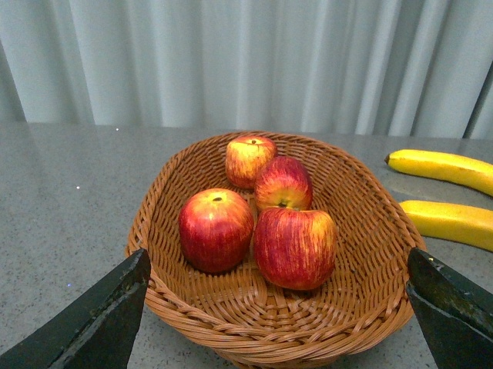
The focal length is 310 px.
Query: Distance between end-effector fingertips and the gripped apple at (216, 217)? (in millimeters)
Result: 158 millimeters
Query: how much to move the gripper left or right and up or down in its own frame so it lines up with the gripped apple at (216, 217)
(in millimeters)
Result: 33 millimeters to the left; 79 millimeters down
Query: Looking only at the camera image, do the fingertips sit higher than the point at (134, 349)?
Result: yes
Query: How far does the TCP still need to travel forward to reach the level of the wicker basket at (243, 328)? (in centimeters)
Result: 3 centimeters
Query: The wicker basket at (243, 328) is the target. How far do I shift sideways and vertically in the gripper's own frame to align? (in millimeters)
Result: 10 millimeters to the left; 78 millimeters down
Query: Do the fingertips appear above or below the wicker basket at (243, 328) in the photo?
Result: above
